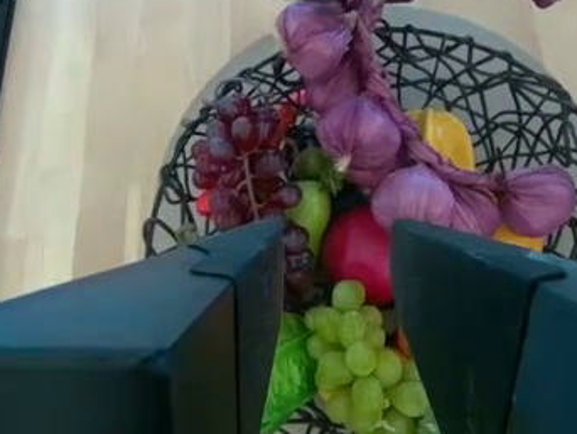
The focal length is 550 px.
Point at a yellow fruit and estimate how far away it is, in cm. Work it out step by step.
Position in the image: (442, 129)
Endpoints: (421, 109), (473, 161)
Span in the image = √((473 − 421)² + (161 − 109)²) = 74 px
Real span ≈ 5.3 cm
Distance from the camera = focal length × real span ÷ span in the image = 550 × 5.3 ÷ 74 = 39.4 cm
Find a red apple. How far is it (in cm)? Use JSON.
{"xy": [356, 254], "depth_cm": 37.5}
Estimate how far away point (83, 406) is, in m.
0.041
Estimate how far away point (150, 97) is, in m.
0.524
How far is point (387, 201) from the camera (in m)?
0.331
